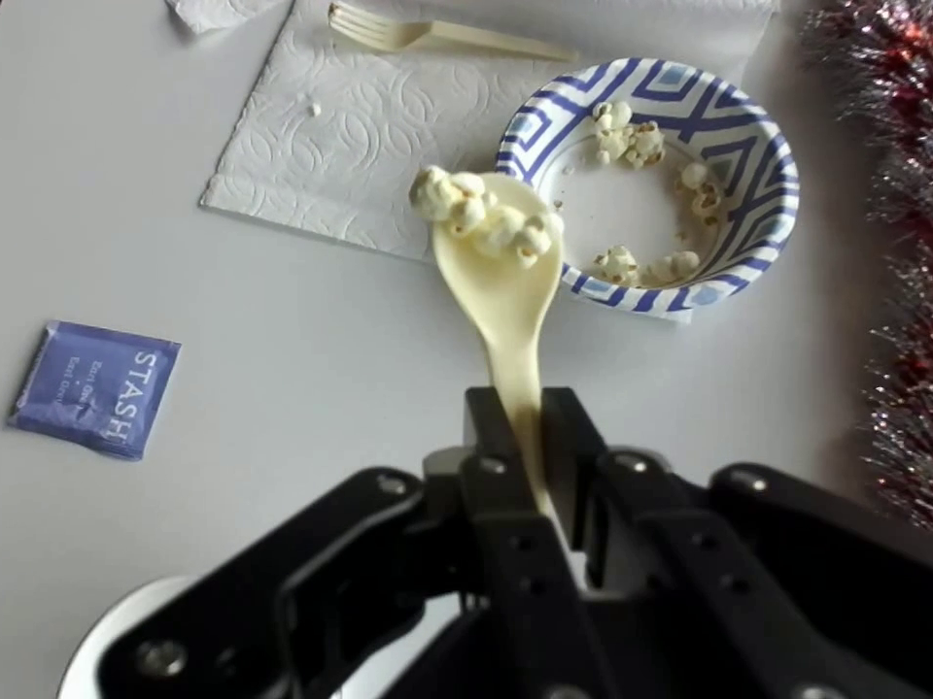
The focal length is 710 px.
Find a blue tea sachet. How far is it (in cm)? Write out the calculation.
Location: (93, 387)
Opposite edges: (30, 366), (160, 404)
Size in pixels = sqrt((160 - 30)**2 + (404 - 366)**2) = 135 px
Real size ~ 7.5 cm
Distance from the camera = focal length * real size / size in pixels = 710 * 7.5 / 135 = 39.4 cm
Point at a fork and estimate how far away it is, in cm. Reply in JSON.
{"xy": [488, 40], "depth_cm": 43.1}
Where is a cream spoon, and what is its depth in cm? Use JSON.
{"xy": [512, 301], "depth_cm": 17.6}
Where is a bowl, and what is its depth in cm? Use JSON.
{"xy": [778, 195], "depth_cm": 34.9}
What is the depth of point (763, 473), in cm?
12.2
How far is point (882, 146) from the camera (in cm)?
38.4
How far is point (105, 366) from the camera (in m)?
0.375
